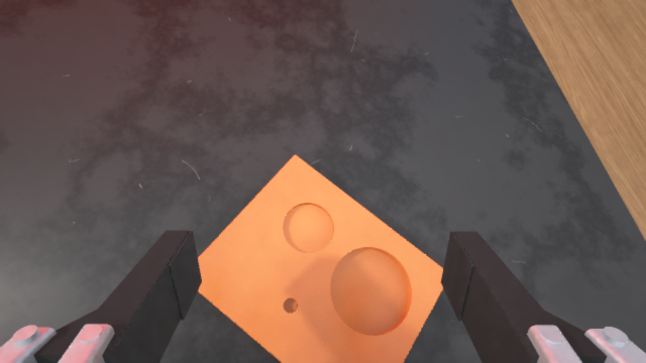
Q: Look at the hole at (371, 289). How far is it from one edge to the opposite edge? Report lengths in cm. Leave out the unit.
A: 5
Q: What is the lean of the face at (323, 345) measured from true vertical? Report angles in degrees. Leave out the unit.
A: 90
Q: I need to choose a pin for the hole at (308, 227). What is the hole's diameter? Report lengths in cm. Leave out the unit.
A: 3
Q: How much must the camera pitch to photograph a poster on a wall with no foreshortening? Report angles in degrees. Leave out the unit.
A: 66
